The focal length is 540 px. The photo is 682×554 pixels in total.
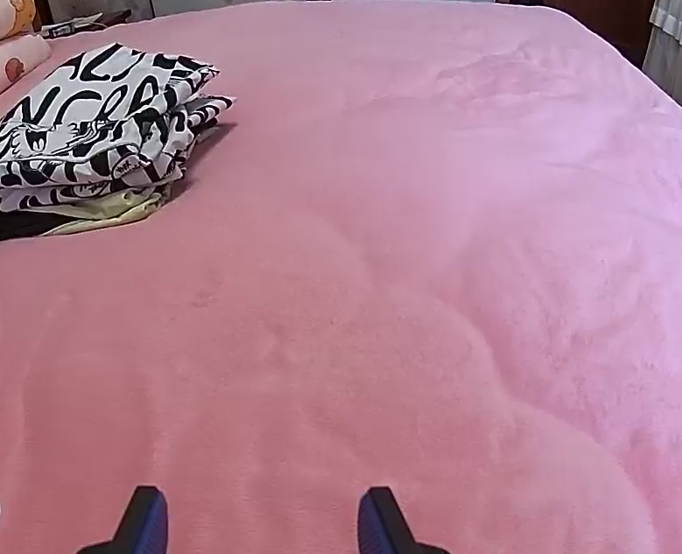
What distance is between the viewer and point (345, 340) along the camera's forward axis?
413 millimetres

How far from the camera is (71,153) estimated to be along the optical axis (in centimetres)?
56.9

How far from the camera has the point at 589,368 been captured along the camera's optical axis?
1.240 feet

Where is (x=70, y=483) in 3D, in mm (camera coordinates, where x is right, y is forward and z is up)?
(-188, 317, -142)

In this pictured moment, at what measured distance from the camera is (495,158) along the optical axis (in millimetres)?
637

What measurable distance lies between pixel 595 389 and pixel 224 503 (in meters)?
0.279

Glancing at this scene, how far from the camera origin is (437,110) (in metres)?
0.764

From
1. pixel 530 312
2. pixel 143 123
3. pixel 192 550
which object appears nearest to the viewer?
pixel 192 550

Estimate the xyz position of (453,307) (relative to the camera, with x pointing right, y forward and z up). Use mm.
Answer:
(94, 436, -24)

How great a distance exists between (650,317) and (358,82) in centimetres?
62.6

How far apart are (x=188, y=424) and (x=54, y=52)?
159.8 cm

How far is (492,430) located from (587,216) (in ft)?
1.006

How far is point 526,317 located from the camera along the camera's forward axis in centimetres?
42.1

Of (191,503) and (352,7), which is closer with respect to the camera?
(191,503)

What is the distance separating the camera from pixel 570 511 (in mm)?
293

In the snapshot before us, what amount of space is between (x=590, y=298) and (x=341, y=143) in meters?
0.379

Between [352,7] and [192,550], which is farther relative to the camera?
[352,7]

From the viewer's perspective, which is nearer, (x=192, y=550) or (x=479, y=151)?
(x=192, y=550)

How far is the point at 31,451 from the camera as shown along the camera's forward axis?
1.104 feet

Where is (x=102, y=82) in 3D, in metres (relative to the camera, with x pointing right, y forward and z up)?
(-0.336, 0.696, 0.300)

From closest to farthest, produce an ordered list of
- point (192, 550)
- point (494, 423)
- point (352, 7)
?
point (192, 550)
point (494, 423)
point (352, 7)

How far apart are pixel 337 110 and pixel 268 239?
33.7cm

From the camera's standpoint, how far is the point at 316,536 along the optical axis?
29.3 cm
